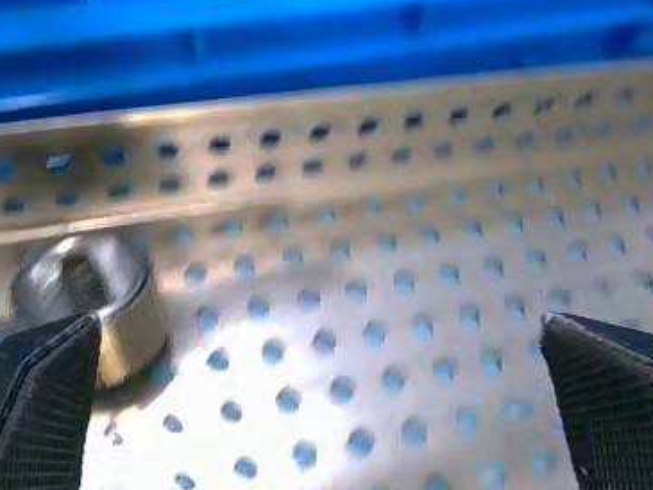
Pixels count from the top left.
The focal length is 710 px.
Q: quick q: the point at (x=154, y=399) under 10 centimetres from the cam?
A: No
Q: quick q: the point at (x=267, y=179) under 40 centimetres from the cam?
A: Yes
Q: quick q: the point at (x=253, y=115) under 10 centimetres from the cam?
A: No
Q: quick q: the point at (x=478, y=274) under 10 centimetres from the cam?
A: No
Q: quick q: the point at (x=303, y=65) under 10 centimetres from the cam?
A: No
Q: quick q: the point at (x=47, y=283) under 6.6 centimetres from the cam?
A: No
